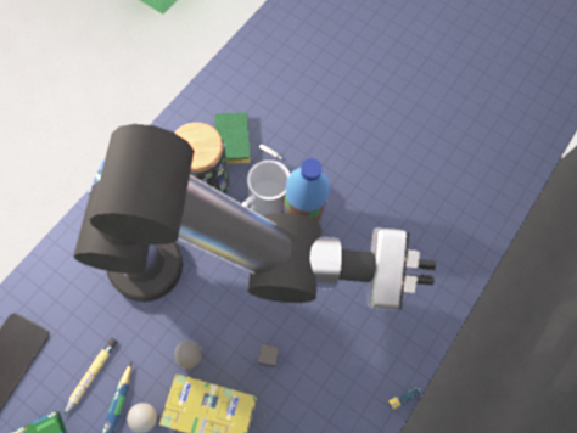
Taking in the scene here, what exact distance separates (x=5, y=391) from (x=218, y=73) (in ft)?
2.205

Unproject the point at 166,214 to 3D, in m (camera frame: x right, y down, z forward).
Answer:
(-0.123, -0.002, 0.521)

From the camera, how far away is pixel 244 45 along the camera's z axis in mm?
1059

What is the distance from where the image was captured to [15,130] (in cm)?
197.1

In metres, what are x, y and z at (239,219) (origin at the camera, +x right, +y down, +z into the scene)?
(-0.059, 0.004, 0.615)

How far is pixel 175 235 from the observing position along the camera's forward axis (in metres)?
0.544

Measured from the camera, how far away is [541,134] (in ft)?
3.320

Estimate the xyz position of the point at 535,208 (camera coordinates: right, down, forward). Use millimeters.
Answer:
(766, -24, 1648)

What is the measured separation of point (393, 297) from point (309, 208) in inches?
7.16

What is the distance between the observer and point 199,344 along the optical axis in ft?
2.748

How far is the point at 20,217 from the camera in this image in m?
1.845

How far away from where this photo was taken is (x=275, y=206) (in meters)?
0.888

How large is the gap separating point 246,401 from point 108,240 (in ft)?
0.993

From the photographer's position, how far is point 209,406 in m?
0.736

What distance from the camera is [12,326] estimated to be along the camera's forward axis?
0.826 m
